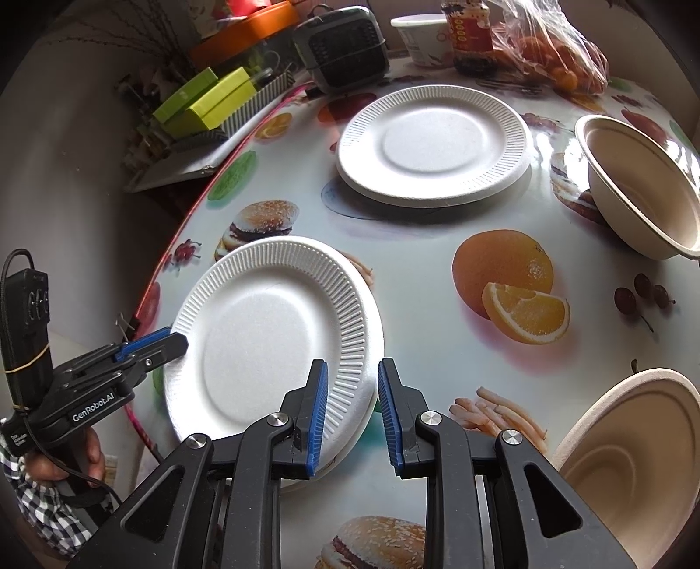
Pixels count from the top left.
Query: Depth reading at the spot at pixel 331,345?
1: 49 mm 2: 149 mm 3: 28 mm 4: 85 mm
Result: 2
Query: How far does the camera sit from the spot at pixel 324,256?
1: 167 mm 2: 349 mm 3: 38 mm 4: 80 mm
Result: 1
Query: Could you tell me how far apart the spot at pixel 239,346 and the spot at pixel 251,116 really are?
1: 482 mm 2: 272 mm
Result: 1
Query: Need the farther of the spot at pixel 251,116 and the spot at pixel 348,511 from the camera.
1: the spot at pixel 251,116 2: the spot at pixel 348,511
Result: 1
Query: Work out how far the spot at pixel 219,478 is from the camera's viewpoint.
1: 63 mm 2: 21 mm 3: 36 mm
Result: 1
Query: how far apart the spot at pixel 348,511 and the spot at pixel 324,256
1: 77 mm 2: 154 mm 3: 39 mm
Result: 2
